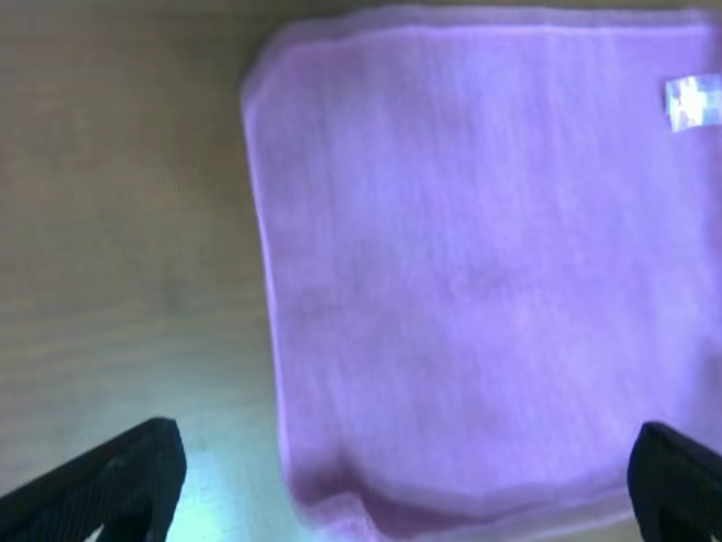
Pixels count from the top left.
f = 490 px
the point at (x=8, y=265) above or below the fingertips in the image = above
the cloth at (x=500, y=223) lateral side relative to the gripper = right
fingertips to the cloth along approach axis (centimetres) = 20
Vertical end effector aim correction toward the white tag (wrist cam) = up
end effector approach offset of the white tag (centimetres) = 28
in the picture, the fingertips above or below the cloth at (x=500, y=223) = below
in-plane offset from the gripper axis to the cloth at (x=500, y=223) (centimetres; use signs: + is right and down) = 6, 3
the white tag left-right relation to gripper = right
